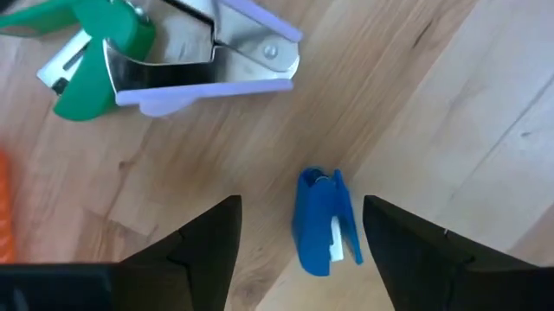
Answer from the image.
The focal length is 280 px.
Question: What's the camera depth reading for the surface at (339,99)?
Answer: 4.1 in

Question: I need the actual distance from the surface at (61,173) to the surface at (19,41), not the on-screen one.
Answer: 1.8 in

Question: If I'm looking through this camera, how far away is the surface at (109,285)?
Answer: 1.4 in

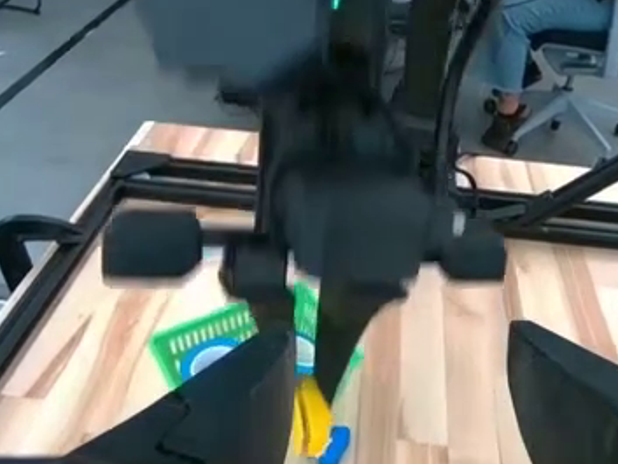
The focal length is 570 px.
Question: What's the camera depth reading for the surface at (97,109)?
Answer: 104.2 in

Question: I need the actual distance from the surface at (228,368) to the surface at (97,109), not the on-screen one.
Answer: 109.8 in

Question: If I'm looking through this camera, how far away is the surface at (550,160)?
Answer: 91.9 in

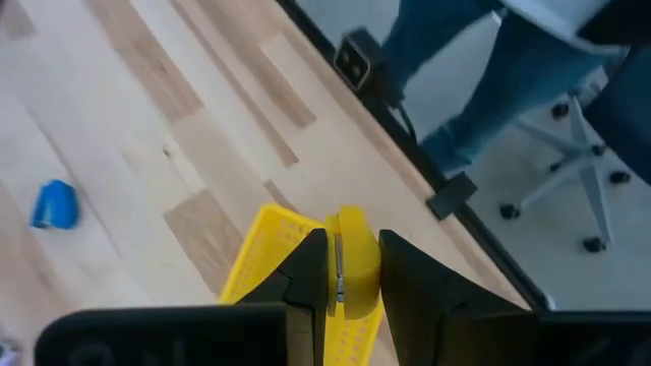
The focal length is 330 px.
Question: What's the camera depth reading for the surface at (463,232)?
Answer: 13.4 in

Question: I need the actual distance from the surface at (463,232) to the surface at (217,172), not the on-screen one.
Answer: 10.0 in

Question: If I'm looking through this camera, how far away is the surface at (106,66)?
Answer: 12.7 in

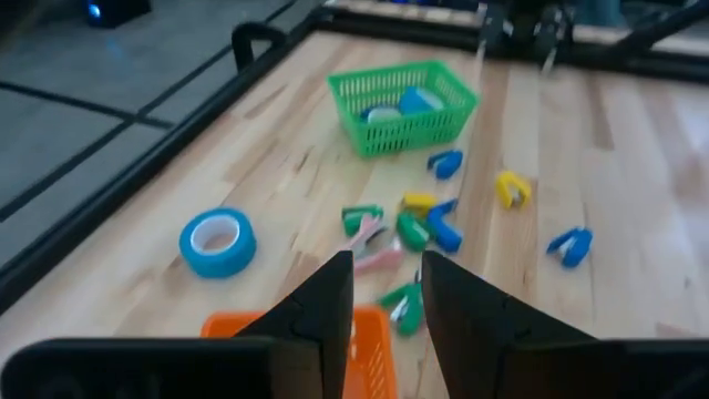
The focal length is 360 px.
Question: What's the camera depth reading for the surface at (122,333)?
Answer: 10.7 in

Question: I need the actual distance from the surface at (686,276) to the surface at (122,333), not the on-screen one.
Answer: 18.4 in

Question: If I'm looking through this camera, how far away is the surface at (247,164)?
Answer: 16.1 in

